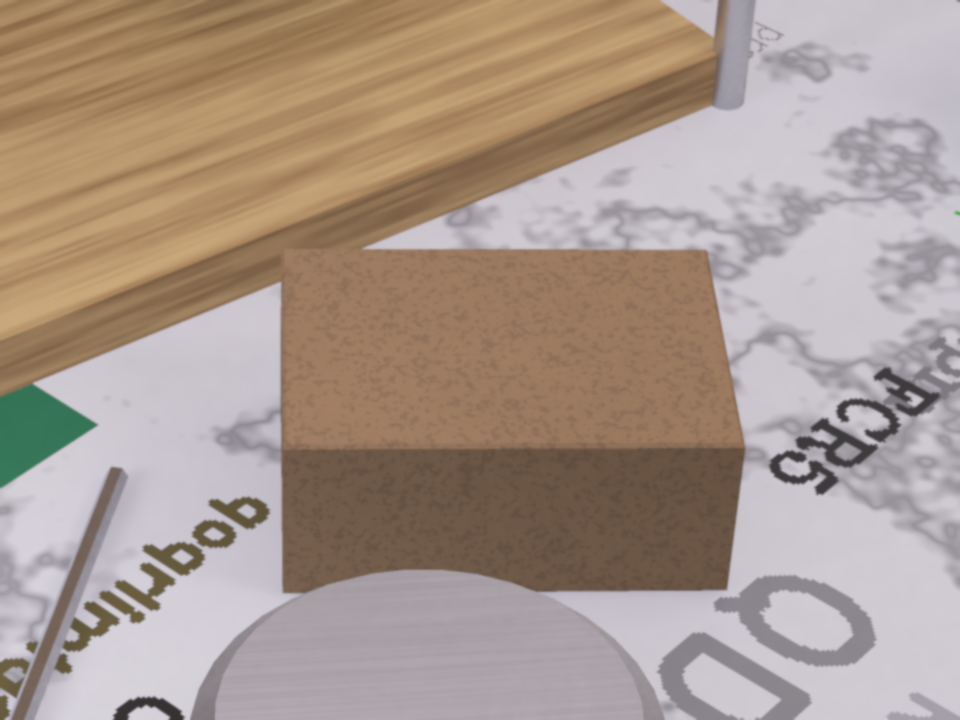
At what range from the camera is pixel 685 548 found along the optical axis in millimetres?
643

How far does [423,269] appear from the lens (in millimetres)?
668

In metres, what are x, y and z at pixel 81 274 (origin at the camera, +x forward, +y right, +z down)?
(0.704, -0.093, -0.020)

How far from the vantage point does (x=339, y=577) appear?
2.107ft

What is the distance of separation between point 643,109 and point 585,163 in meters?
0.022

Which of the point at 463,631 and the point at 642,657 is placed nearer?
the point at 463,631

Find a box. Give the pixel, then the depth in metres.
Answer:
(507, 418), 0.629 metres

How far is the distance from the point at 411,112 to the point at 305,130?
0.028m

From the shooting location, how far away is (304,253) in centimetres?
67.0

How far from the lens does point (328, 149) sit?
748mm

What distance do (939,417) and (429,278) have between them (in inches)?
4.99

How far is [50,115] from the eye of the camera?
2.474 feet

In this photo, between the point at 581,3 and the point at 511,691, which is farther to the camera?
the point at 581,3

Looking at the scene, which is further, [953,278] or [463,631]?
[953,278]

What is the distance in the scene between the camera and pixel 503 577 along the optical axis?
2.115 feet

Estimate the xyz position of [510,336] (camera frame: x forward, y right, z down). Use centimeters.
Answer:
(65.0, 0.7, -0.5)

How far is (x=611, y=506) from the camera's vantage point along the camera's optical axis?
0.634 metres

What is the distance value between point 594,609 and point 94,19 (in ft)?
0.780
